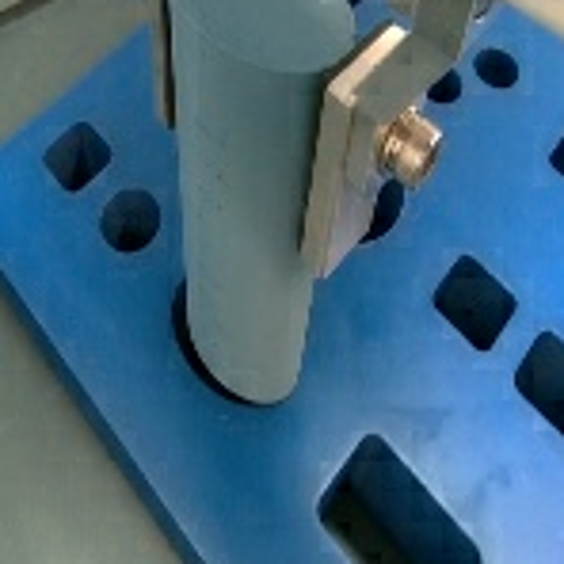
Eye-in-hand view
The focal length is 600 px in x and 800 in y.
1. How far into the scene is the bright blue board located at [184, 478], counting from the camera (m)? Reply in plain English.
Relative to the camera, the bright blue board located at [184, 478] sits at a depth of 0.182m.
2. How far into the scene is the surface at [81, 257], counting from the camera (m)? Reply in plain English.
Relative to the camera, the surface at [81, 257] sits at a depth of 0.210m.
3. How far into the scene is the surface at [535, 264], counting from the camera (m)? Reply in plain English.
Relative to the camera, the surface at [535, 264] sits at a depth of 0.223m.
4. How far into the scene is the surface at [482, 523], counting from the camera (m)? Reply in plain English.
Relative to the camera, the surface at [482, 523] sits at a depth of 0.184m.
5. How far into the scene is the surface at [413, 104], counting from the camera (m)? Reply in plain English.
Relative to the camera, the surface at [413, 104] sits at a depth of 0.105m.
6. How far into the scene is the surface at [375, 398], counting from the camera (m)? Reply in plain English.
Relative to the camera, the surface at [375, 398] sits at a depth of 0.197m.
